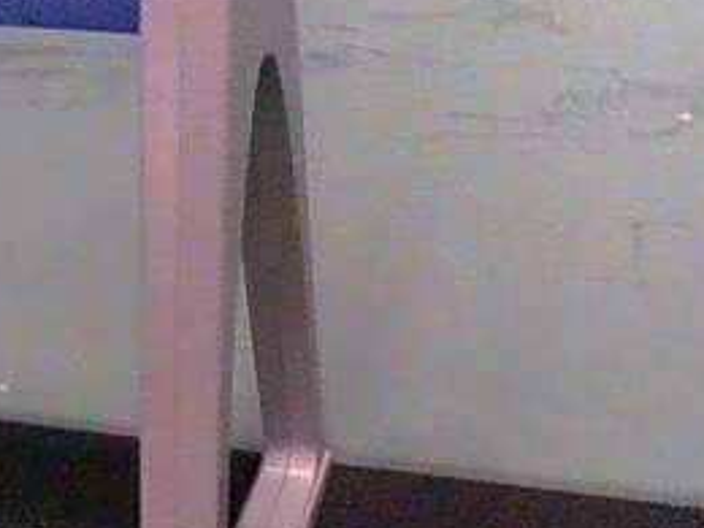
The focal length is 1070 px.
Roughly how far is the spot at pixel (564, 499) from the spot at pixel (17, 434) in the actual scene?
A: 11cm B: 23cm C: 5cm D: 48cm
B: 23cm
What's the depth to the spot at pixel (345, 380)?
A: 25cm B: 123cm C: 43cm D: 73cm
C: 43cm
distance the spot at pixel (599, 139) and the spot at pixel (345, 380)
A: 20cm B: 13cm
B: 13cm
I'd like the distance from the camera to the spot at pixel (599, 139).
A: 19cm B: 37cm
B: 37cm
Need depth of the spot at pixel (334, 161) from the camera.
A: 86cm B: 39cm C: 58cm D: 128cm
B: 39cm
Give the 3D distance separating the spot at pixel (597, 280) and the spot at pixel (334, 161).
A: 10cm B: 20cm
A: 10cm
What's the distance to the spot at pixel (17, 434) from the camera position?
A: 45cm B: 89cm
A: 45cm
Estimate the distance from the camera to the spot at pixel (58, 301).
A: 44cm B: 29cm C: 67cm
A: 44cm
